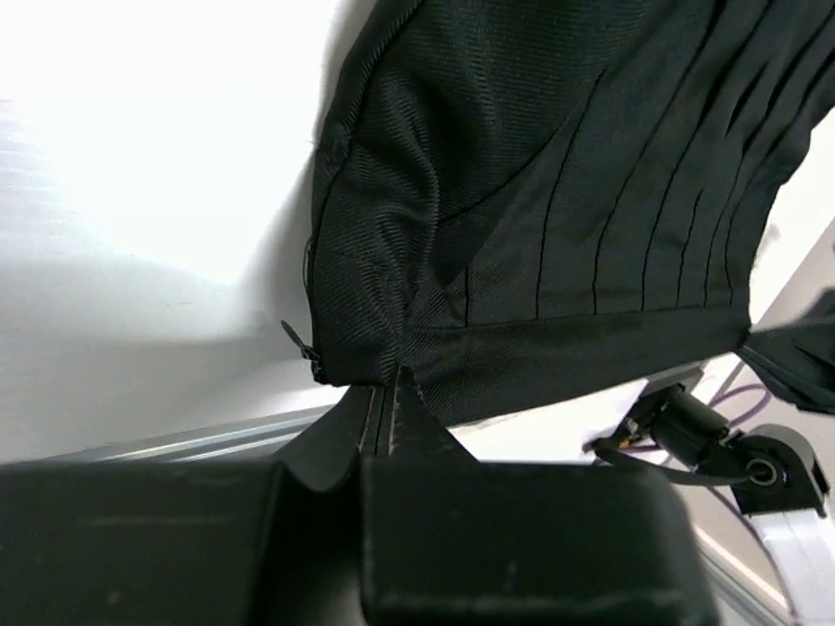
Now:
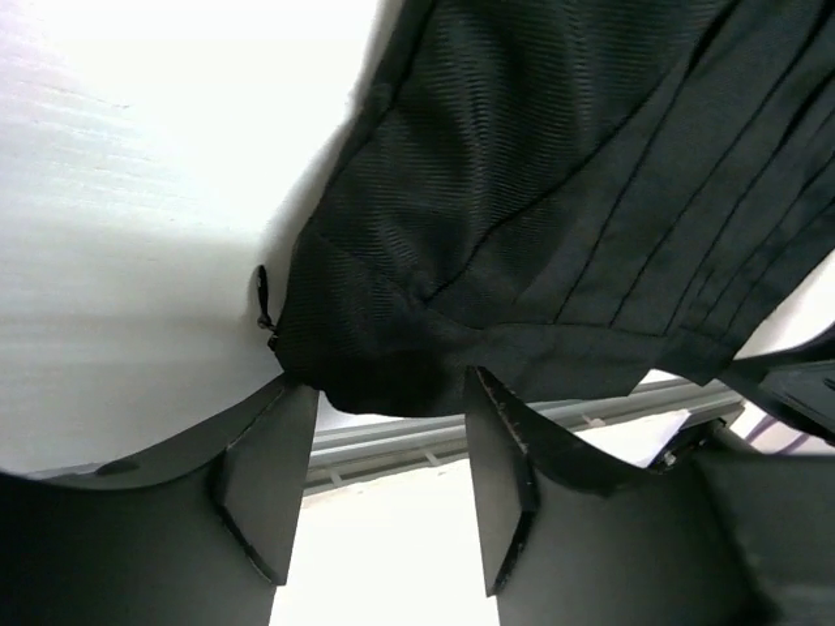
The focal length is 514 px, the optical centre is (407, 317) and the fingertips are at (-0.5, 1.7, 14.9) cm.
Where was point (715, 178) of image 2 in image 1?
[644, 160]
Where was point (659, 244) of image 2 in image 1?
[605, 227]
